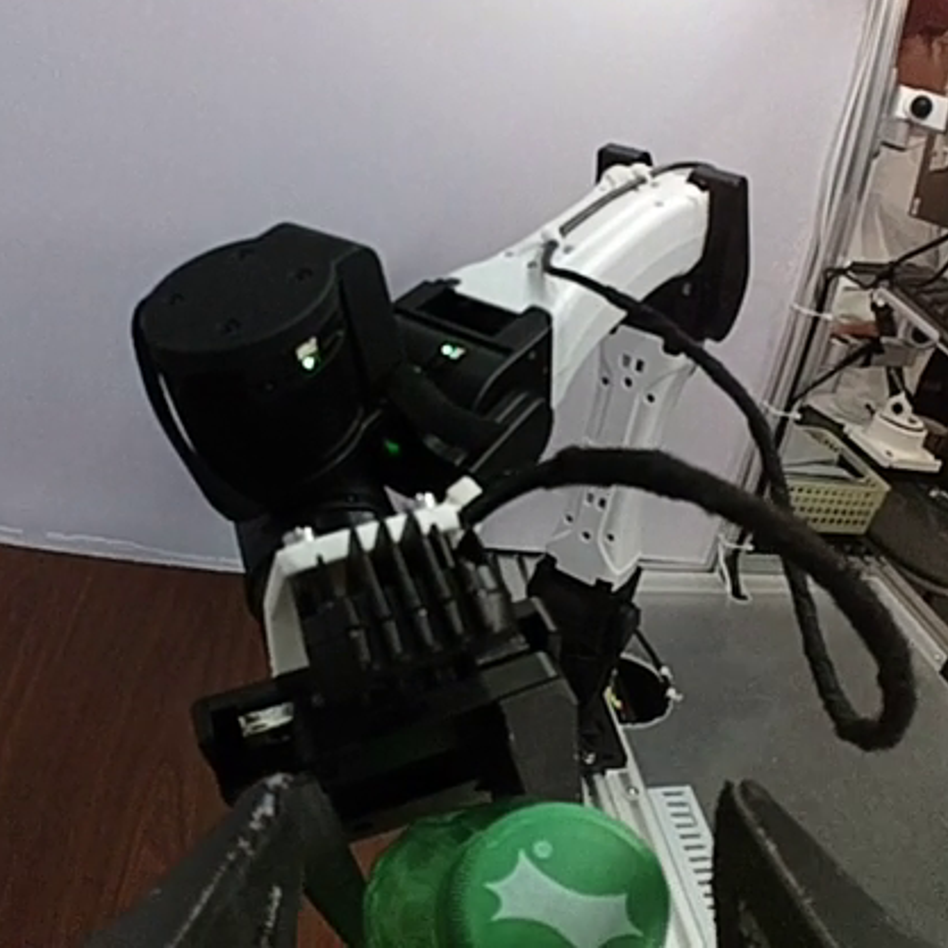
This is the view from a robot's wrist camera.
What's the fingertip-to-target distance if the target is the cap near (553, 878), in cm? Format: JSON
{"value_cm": 1}
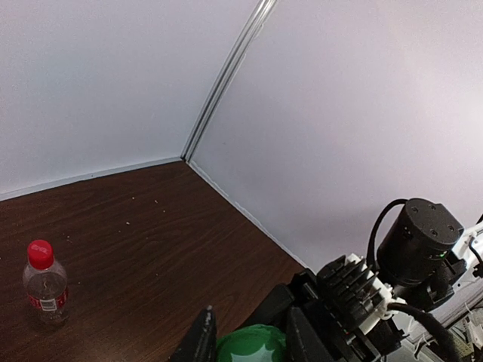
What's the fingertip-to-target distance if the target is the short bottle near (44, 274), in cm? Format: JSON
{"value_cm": 26}
